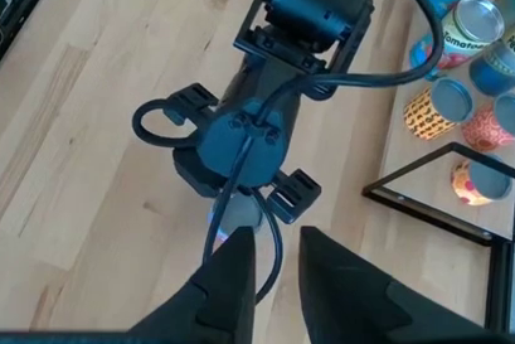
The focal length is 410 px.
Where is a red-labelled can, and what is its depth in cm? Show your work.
Location: (500, 125)
Edge pixels: (487, 103), (507, 144)
Size in the image = √((507 - 487)² + (144 - 103)²) = 46 px
Actual size ≈ 6.0 cm
Distance from the camera = focal length · actual size / size in the image = 410 · 6.0 / 46 = 53.5 cm
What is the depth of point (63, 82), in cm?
52.3
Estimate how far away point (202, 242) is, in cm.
49.8
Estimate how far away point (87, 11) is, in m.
0.560
